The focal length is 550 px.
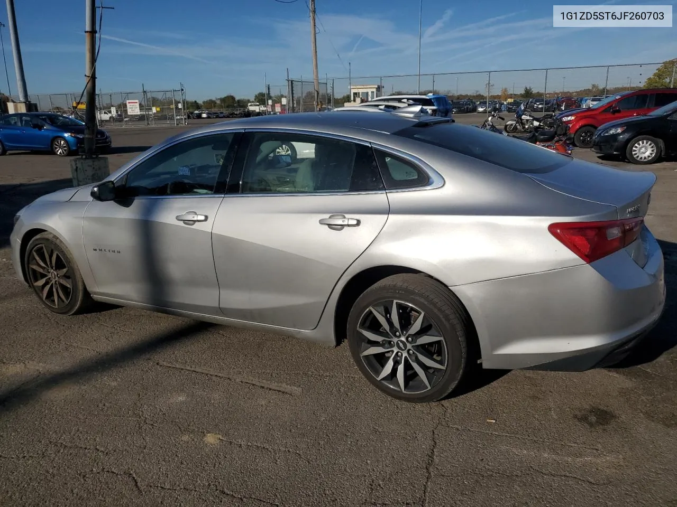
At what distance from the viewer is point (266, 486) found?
8.33 ft

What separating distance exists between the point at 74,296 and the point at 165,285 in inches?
40.2

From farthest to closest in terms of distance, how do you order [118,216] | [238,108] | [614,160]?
1. [238,108]
2. [614,160]
3. [118,216]

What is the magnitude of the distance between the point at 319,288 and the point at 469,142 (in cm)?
129

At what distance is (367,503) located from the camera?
241 centimetres

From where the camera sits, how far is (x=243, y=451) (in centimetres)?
279

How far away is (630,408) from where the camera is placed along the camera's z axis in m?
3.05

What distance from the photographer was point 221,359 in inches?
148

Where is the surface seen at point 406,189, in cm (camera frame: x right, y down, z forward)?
(38, -35, 304)

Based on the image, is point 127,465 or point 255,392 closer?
point 127,465

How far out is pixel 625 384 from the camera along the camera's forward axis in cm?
331

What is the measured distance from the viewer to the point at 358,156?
3252 millimetres

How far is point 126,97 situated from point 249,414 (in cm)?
4106

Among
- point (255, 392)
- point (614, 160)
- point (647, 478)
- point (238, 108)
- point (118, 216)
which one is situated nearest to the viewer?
point (647, 478)

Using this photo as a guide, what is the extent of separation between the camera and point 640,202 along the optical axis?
2.94 meters

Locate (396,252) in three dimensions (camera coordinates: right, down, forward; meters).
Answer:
(0.31, 0.00, 2.94)

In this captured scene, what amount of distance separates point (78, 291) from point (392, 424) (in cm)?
276

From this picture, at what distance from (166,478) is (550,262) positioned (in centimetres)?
208

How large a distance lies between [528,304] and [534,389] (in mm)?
869

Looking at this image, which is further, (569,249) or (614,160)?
(614,160)

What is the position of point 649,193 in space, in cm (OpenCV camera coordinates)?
(175, -34, 311)

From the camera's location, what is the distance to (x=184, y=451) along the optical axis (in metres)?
2.80

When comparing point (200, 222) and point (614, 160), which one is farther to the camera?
point (614, 160)
